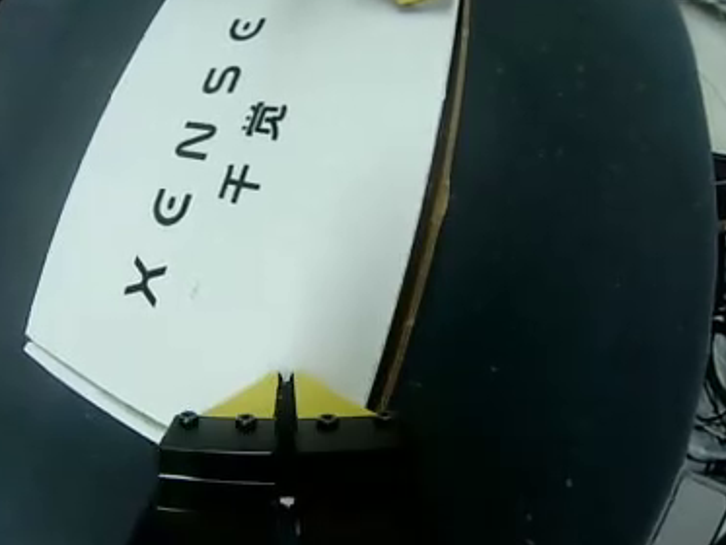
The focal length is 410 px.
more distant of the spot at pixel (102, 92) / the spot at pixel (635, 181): The spot at pixel (102, 92).
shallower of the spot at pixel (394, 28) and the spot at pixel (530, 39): The spot at pixel (394, 28).
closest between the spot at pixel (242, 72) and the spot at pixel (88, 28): The spot at pixel (242, 72).
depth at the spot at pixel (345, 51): 14 centimetres.
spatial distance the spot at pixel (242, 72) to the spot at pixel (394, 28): 7 centimetres.
